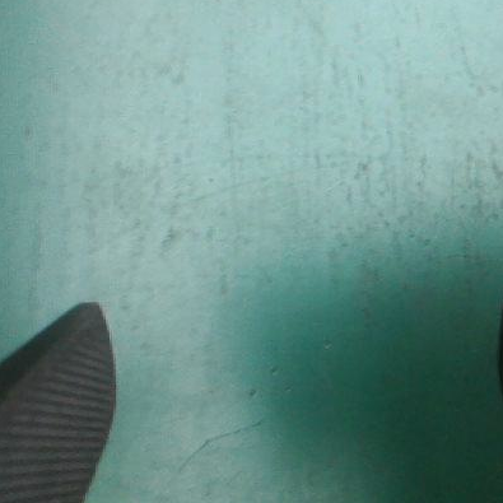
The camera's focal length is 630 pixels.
fingers to the bare teal-green cover at [303, 131] forward along the tool axis ... 22.7 centimetres
